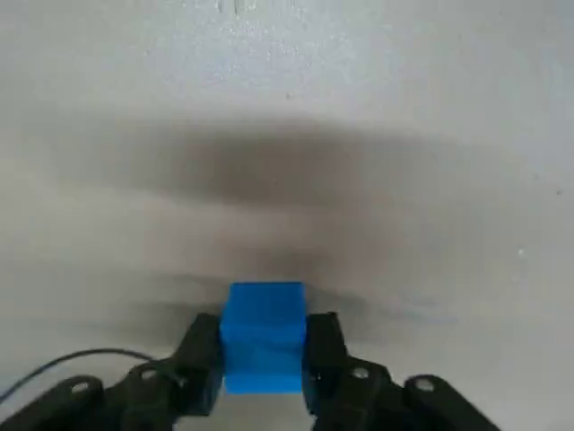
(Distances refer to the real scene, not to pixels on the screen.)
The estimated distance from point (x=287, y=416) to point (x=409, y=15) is twenty centimetres.
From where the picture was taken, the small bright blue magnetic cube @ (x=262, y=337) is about twelve centimetres away.
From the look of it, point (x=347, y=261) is sixteen centimetres from the camera.
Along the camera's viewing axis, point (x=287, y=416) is nineteen centimetres out.
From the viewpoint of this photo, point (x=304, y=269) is sixteen centimetres away.
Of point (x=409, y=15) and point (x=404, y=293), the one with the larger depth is point (x=404, y=293).
